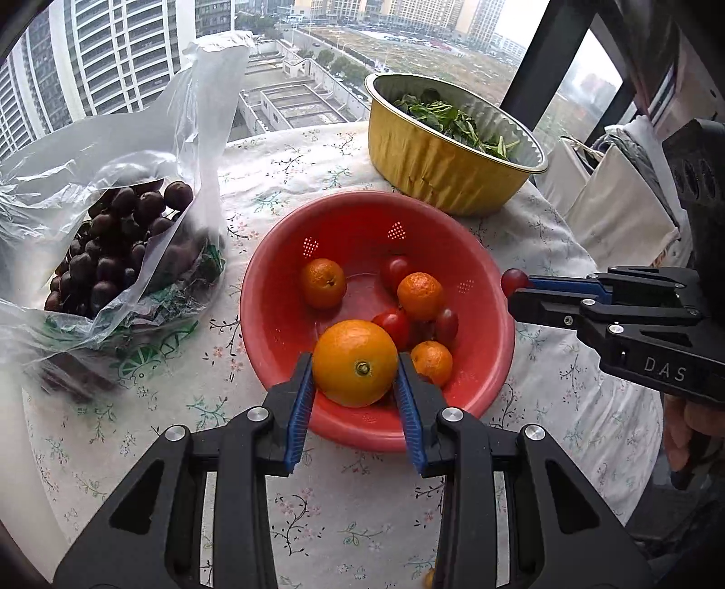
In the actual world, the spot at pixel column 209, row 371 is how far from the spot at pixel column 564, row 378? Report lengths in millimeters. Approximately 353 millimeters.
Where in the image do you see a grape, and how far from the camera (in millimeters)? column 512, row 280, 144 millimeters
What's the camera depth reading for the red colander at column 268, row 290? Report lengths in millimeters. Looks like 181 millimeters.
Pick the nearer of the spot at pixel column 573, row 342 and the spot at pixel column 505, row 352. Looks like the spot at pixel column 505, row 352.
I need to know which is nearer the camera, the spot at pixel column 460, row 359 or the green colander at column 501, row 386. I can't tell, because I don't see any green colander.
